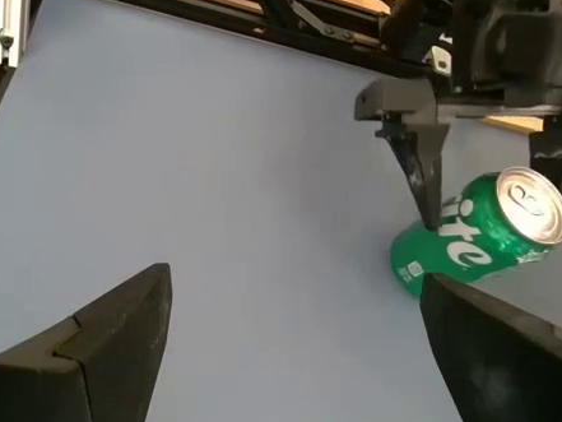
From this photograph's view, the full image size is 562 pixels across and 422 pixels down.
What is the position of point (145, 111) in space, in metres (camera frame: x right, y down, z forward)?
(-0.116, -0.085, 0.351)

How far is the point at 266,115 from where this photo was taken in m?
0.391

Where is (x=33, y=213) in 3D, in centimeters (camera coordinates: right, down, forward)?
(-17.7, 0.2, 28.7)

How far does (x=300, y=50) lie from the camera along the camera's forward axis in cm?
44.2

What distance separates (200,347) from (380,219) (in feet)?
0.641

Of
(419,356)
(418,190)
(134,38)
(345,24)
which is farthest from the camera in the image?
(345,24)

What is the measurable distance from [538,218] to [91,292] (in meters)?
0.295

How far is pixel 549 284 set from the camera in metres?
0.408

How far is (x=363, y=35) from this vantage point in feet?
1.528

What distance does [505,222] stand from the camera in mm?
257

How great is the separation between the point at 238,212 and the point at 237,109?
0.106 m

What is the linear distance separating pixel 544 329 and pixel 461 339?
0.017 meters

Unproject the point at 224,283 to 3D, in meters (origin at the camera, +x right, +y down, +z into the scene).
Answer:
(-0.042, 0.055, 0.309)

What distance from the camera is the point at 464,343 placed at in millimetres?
88

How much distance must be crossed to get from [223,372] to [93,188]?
0.167m

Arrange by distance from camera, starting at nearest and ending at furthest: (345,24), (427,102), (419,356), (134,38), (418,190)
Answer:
(427,102) < (418,190) < (419,356) < (134,38) < (345,24)

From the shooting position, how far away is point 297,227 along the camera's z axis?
34.9cm

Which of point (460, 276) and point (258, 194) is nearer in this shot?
point (460, 276)

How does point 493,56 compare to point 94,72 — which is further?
point 94,72

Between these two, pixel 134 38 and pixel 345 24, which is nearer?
pixel 134 38

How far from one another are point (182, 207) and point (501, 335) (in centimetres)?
27.5

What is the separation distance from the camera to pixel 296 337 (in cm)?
30.8

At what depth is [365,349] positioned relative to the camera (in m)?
0.321
